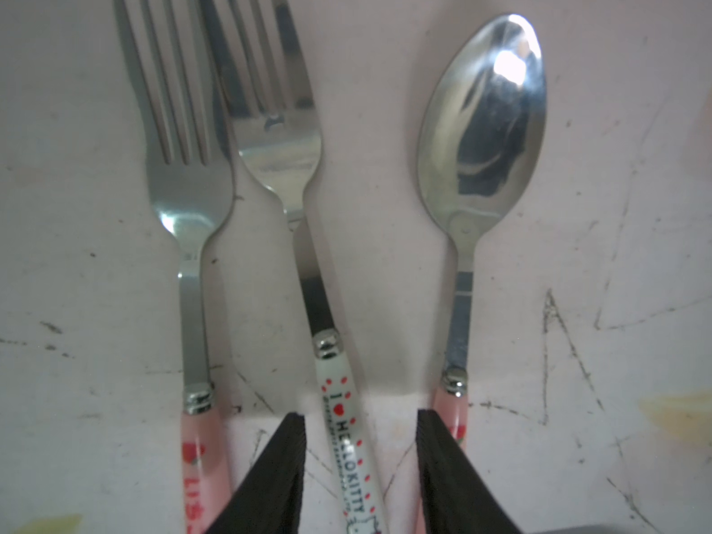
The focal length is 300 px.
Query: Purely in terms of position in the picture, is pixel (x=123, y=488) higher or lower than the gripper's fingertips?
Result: Lower
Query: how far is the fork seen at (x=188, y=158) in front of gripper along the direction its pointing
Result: Approximately 2.4 centimeters
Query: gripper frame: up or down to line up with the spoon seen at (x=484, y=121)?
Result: Up
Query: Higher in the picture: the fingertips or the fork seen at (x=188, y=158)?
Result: The fork seen at (x=188, y=158)
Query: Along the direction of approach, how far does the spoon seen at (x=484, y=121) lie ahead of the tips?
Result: Approximately 2.7 centimeters
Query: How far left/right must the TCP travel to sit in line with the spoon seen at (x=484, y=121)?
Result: 3.3 centimeters right
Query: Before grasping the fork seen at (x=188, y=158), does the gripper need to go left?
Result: Yes
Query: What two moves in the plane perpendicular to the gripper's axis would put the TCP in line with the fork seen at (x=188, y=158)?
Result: 4.8 centimeters left, 7.3 centimeters up
